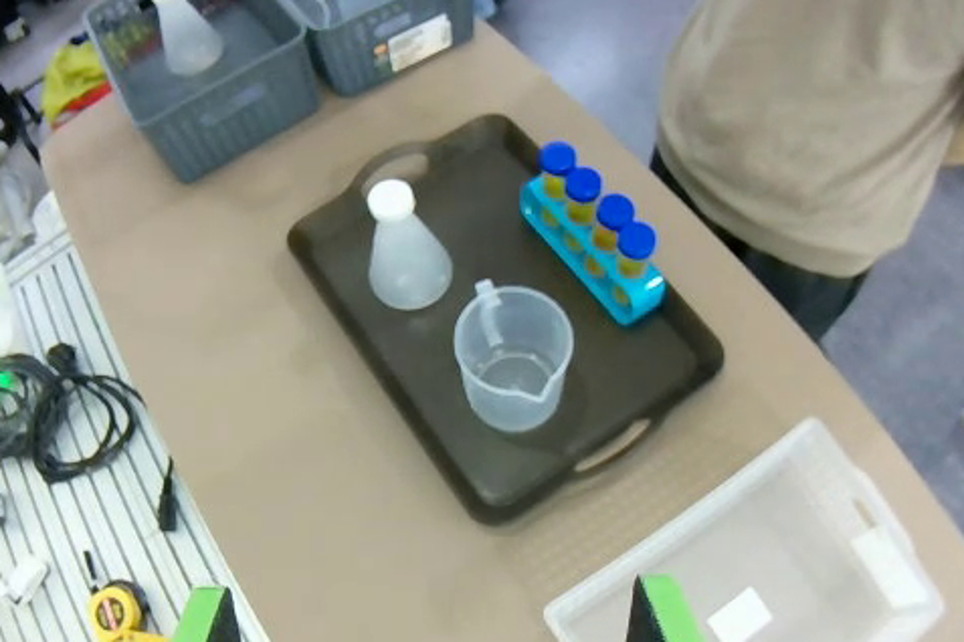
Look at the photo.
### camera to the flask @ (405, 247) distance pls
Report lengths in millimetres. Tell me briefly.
Around 656 mm.

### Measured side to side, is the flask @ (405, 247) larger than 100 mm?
nope

